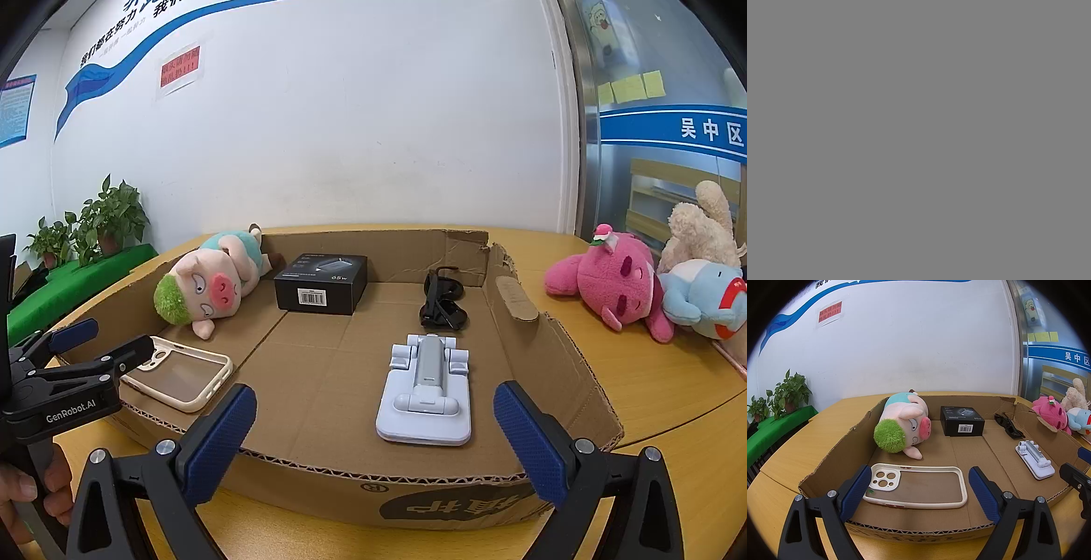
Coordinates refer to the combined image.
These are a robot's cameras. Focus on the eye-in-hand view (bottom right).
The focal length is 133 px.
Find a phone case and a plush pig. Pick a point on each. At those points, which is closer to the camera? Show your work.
Phone case: at (919, 485), depth ~ 19.0 cm
Plush pig: at (902, 426), depth ~ 22.2 cm
Compare the depths: 19.0 < 22.2
Closer: phone case
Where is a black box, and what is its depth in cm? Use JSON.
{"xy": [962, 421], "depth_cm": 29.9}
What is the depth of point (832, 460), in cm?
13.4
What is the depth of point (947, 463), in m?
0.232
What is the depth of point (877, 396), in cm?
80.6
